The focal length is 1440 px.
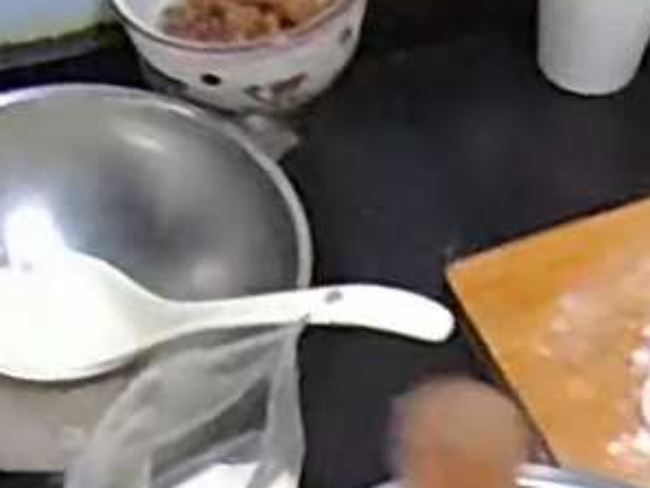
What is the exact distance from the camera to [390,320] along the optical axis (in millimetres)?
517

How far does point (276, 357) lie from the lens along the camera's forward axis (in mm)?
480

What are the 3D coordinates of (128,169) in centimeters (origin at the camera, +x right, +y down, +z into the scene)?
(-8.3, -3.1, 61.1)

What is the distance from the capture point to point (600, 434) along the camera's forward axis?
1.969 ft

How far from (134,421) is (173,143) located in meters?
0.186

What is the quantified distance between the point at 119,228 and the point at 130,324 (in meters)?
0.041

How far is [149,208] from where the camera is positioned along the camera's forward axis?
0.608 metres

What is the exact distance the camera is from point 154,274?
1.985ft

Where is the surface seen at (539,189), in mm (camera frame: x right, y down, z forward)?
(116, -29, 780)

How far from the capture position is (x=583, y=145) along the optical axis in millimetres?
775

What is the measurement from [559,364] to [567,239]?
0.070 metres

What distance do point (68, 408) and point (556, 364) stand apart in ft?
0.690

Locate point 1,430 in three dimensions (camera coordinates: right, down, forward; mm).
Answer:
(-134, 77, 594)

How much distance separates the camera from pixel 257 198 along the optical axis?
592 mm

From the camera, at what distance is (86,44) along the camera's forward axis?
0.724 meters

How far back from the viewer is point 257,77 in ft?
2.033
